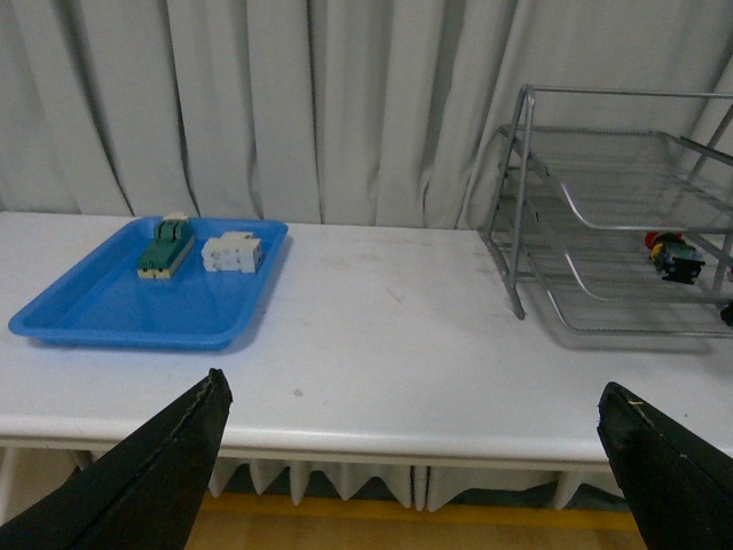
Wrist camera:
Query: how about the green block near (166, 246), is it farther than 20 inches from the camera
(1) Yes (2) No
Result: 1
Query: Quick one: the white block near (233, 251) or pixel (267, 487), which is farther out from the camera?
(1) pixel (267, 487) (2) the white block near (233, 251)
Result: 1
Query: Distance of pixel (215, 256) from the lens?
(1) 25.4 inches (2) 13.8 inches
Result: 1
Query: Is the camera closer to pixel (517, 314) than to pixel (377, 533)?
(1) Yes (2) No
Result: 1
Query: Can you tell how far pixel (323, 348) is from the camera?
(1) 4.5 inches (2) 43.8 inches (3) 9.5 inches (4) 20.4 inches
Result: 4
